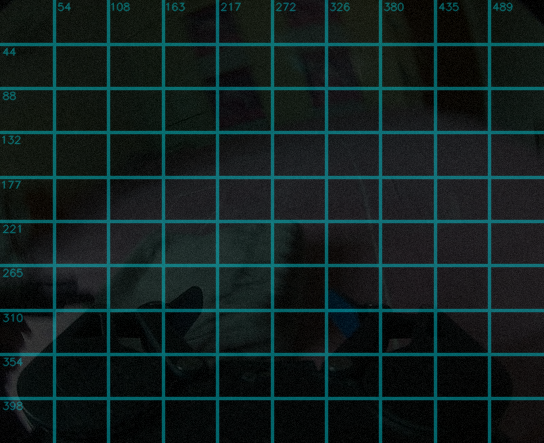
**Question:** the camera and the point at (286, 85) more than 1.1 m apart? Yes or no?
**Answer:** yes

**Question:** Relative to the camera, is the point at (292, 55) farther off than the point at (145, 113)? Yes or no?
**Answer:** no

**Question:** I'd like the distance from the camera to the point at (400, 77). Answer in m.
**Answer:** 1.44

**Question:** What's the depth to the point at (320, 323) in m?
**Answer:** 0.22

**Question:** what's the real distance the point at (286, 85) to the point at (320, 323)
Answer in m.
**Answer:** 1.81

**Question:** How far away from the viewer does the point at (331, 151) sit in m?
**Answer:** 0.64

